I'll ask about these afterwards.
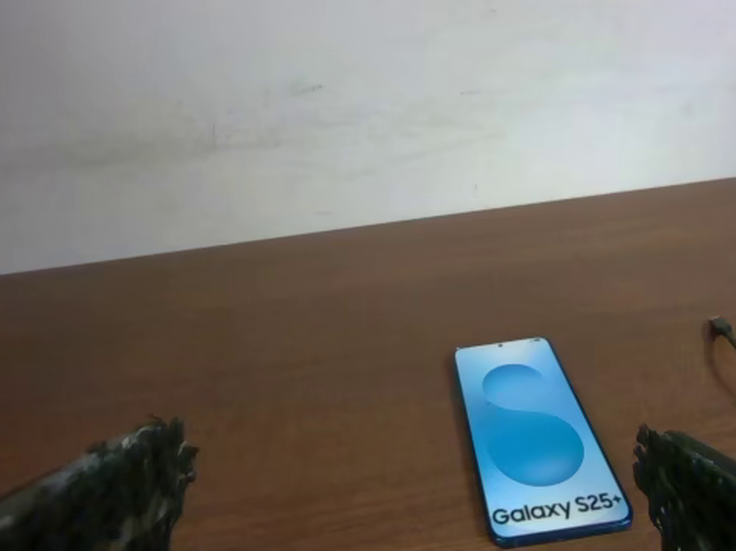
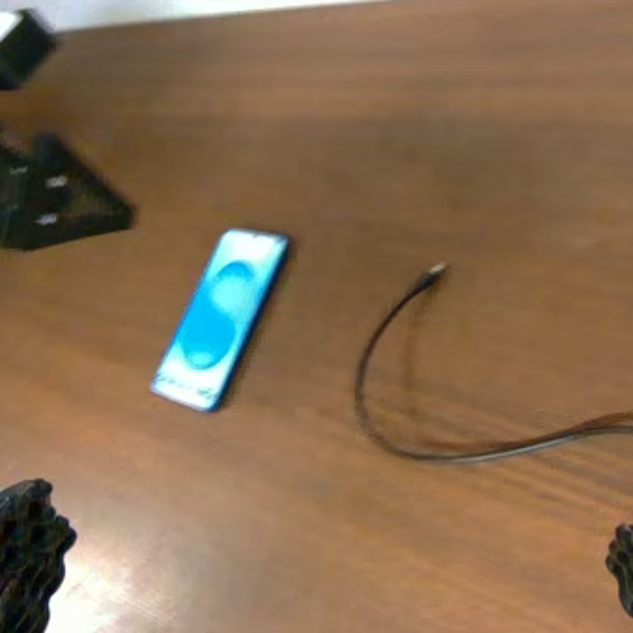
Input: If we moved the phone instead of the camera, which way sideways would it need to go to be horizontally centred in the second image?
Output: right
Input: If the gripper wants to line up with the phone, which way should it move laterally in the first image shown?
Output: right
